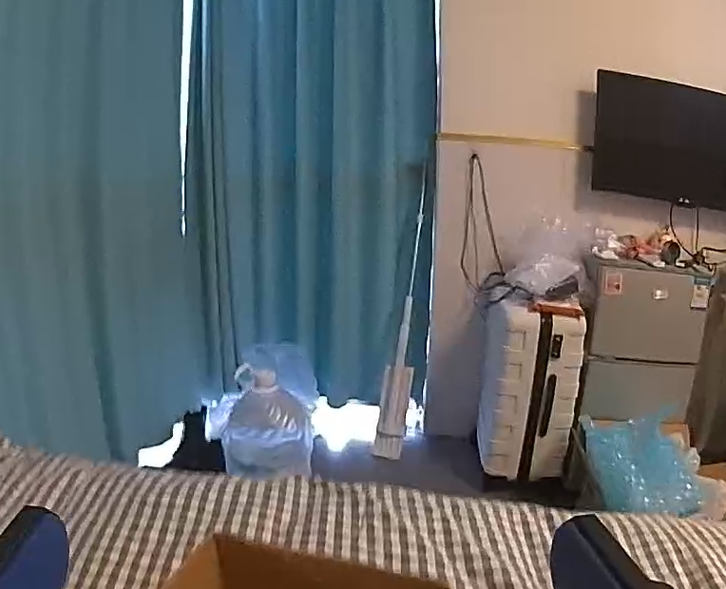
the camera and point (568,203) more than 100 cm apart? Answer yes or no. Yes.
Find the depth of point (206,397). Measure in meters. Approx. 2.331 m.
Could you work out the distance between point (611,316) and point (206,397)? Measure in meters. Approx. 1.590 m.
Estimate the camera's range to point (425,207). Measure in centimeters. Approx. 216.1 cm.
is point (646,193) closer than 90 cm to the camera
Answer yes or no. No.
